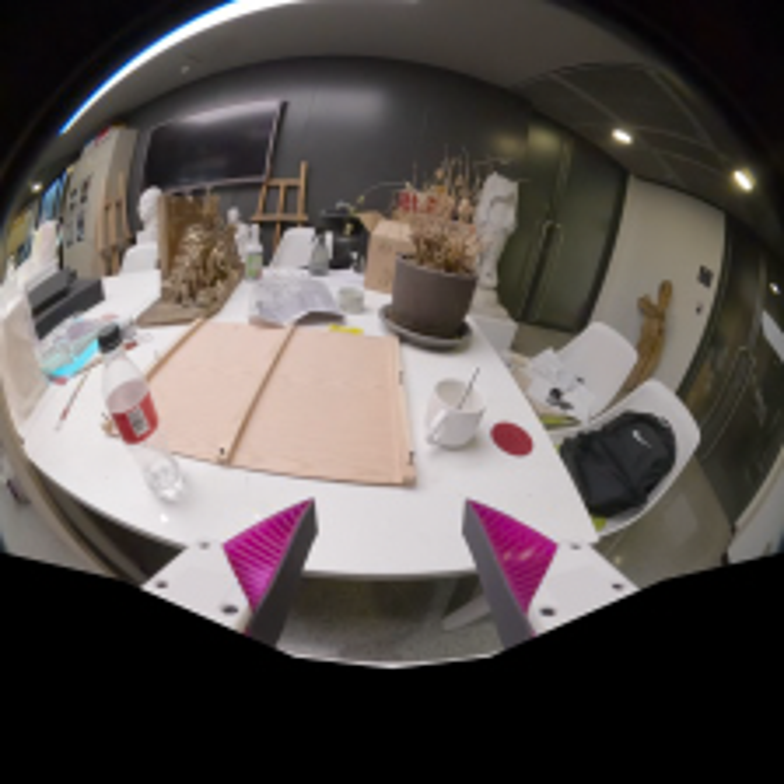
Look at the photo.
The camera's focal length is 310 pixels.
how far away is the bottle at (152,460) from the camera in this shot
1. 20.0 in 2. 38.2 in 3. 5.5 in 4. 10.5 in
4

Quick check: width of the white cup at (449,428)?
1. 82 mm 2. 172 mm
1

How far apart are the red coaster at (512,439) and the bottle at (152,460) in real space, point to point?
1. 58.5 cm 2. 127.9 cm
1

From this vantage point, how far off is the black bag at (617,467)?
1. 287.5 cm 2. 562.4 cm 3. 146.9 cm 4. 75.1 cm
4

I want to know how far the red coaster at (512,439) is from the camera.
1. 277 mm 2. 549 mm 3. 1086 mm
2

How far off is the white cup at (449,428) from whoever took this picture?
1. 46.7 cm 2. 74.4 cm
1

